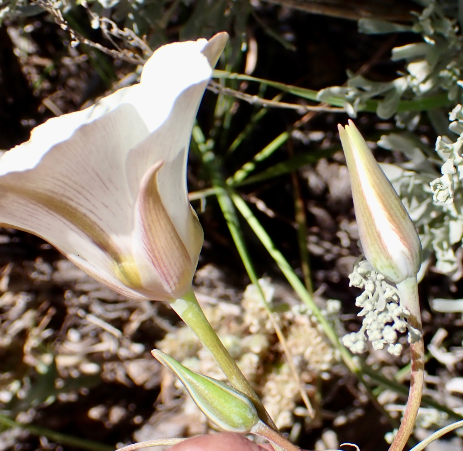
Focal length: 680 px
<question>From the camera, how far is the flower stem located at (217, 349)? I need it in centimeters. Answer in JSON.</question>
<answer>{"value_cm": 10.9}</answer>
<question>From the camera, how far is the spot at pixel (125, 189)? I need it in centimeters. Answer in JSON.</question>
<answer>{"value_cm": 10.2}</answer>
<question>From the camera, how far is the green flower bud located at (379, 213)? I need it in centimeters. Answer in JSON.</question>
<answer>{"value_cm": 10.4}</answer>
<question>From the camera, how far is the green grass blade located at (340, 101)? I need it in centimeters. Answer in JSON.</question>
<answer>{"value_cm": 14.8}</answer>
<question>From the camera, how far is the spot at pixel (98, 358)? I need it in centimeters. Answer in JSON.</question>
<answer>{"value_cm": 20.6}</answer>
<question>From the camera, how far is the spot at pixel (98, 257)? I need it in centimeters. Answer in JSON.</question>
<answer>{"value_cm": 10.8}</answer>
